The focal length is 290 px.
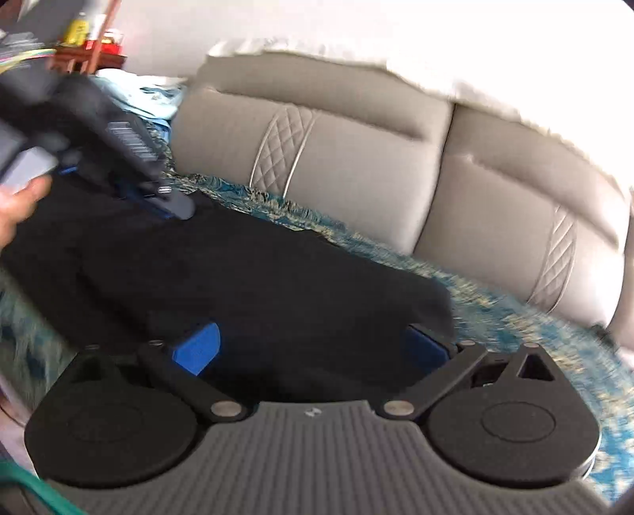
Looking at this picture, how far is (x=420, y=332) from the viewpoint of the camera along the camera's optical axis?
109 mm

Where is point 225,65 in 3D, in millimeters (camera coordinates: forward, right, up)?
(651, -234, 496)

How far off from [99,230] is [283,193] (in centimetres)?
39.7

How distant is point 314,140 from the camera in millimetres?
584

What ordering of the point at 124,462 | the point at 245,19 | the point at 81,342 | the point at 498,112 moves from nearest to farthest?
the point at 124,462
the point at 81,342
the point at 498,112
the point at 245,19

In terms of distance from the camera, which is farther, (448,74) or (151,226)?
(448,74)

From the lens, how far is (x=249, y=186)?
0.609 meters

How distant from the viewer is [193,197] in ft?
1.155

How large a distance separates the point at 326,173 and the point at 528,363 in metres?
0.546

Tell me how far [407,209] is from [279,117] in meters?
0.337

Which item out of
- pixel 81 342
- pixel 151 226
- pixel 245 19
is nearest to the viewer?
pixel 81 342

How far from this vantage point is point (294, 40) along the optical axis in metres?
0.620

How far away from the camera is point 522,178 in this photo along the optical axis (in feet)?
1.777

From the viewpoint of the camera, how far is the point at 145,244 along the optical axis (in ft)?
0.821

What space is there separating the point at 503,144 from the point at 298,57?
52.6cm

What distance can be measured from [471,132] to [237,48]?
0.632 metres

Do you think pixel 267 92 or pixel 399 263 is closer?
pixel 399 263

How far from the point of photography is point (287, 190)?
59.4cm

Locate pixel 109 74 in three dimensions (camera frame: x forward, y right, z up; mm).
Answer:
(574, -574, 499)

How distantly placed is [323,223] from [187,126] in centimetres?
44.1

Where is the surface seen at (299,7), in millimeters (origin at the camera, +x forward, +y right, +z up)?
(713, -45, 784)

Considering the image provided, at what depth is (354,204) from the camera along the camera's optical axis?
0.580 metres

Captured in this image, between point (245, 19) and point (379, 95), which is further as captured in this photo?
point (245, 19)
